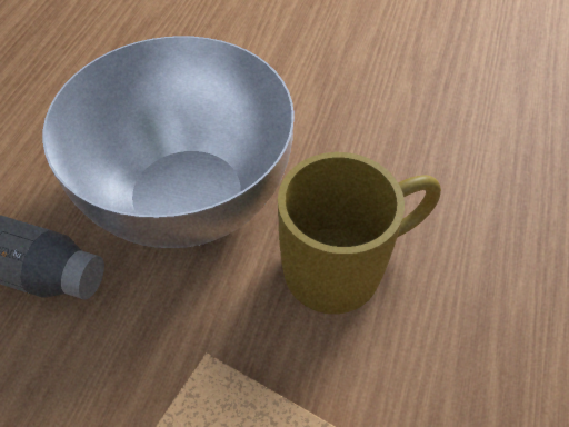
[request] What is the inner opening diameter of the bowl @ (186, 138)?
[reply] About 6.4 inches
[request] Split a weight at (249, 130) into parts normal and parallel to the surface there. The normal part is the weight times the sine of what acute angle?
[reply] About 36 degrees
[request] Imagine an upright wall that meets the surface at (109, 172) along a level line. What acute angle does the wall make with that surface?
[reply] About 41 degrees
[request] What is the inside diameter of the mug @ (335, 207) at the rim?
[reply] About 2.6 inches
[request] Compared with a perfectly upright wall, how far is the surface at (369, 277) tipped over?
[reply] About 2 degrees
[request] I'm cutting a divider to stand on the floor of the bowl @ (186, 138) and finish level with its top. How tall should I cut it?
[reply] About 3.3 inches
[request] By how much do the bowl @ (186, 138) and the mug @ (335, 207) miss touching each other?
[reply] About 0.4 inches
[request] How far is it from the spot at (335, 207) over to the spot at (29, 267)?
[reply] About 8.1 inches
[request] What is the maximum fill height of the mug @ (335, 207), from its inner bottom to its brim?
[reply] About 3.0 inches
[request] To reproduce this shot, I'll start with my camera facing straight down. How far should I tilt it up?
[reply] About 35 degrees
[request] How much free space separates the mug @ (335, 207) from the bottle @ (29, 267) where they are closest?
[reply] About 4.7 inches
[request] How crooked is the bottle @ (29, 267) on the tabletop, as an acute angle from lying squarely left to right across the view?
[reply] About 19 degrees
